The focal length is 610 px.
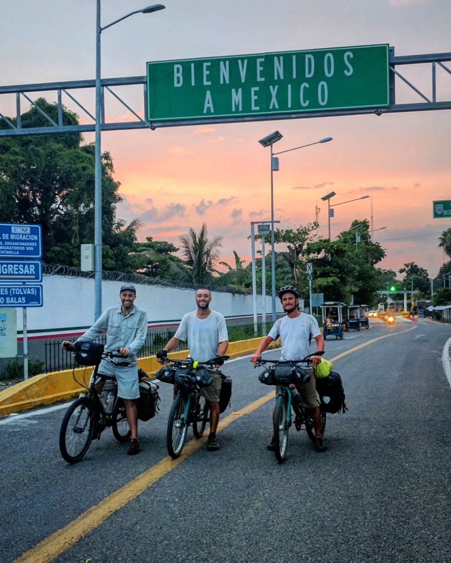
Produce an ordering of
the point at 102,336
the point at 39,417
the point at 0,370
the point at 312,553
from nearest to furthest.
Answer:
the point at 312,553
the point at 39,417
the point at 0,370
the point at 102,336

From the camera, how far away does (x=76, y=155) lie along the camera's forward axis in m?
28.9

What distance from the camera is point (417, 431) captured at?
24.7ft

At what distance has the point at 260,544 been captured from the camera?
394 centimetres

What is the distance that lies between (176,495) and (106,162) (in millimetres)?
28497

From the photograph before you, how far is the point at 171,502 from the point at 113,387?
6.37 feet

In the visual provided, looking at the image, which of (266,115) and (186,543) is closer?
(186,543)

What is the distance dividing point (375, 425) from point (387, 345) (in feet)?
62.4

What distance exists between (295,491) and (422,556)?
1.44 metres

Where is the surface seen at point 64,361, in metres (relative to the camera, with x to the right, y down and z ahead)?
(-4.39, 2.18, 16.62)

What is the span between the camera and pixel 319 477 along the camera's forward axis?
5449 millimetres

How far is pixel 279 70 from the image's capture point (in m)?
12.0

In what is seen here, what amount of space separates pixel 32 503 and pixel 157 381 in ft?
29.1

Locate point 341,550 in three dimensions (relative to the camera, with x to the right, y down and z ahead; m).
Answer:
(0.73, 1.70, 3.83)

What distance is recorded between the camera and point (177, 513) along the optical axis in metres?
4.54

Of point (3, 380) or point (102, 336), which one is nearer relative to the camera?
point (3, 380)

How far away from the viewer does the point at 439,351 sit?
23266mm

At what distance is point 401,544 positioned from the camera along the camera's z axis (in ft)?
12.9

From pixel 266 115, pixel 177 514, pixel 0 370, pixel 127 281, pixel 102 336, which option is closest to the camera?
pixel 177 514

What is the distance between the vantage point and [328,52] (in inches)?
468

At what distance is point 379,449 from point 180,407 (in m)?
2.19

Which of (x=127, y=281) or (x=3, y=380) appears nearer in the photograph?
(x=3, y=380)

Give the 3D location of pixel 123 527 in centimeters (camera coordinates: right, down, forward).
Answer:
(-71, 173, 427)
